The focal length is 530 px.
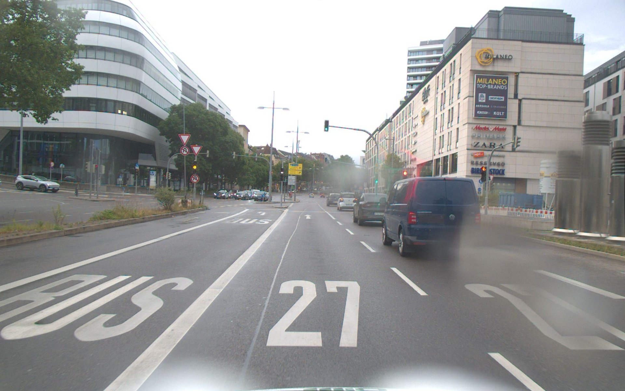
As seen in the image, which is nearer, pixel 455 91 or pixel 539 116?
pixel 539 116

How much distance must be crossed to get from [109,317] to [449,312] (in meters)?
4.32

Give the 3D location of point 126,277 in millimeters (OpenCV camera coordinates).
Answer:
(-3372, 1426, 9259)

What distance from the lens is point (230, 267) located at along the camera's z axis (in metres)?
11.0

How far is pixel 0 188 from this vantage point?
60.4 metres

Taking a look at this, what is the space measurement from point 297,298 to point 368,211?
17616 millimetres

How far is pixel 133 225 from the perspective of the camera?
22435mm

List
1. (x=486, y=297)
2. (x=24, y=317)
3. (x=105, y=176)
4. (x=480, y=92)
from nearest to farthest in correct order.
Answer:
(x=24, y=317), (x=486, y=297), (x=105, y=176), (x=480, y=92)

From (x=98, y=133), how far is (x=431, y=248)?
243ft

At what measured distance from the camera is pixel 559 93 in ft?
222

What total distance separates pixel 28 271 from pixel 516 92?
67.4 meters

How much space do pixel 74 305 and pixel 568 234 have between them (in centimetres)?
1754

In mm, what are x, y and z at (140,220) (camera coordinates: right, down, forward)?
(-7999, 1196, 23736)

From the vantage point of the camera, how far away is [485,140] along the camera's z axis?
67661 millimetres

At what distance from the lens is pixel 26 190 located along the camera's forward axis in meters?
57.9

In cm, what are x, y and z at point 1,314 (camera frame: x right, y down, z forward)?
(-385, 142, 641)

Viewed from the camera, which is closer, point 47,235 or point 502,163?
point 47,235

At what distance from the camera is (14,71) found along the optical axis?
3075 cm

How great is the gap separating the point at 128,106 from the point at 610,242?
75.2m

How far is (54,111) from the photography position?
38487mm

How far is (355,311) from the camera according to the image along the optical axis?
23.0 feet

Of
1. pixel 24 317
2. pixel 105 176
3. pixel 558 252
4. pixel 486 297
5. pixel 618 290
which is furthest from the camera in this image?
pixel 105 176

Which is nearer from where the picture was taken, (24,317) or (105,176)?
(24,317)
